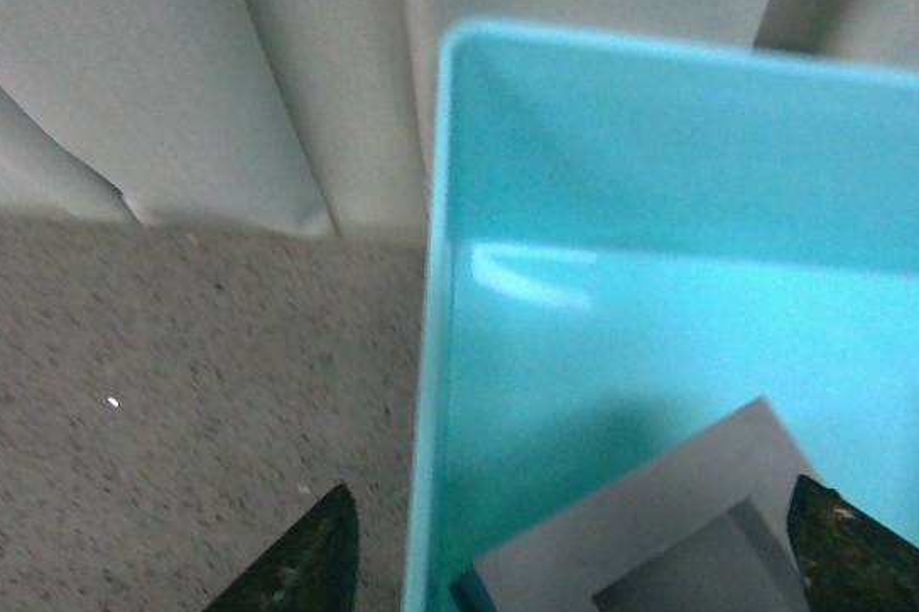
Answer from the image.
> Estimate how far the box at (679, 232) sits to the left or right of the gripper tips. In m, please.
Should be 0.064 metres right.
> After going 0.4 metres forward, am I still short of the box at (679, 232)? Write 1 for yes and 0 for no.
0
